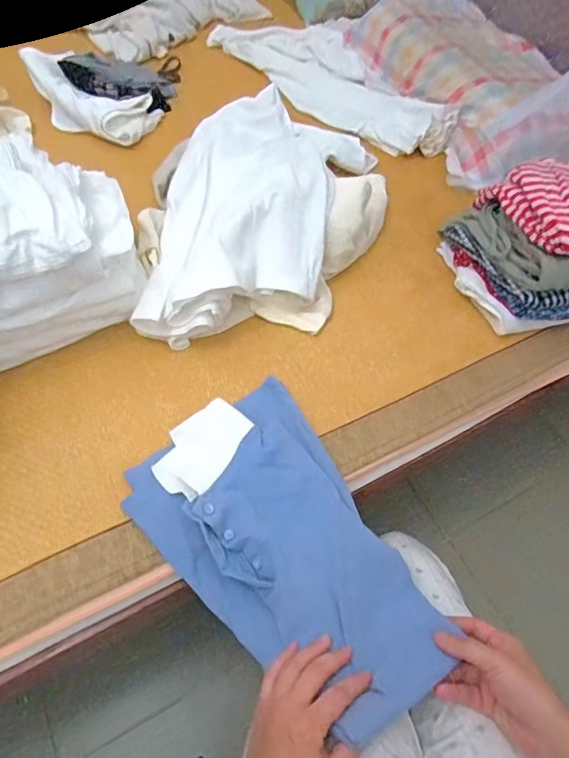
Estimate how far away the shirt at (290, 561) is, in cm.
50.6
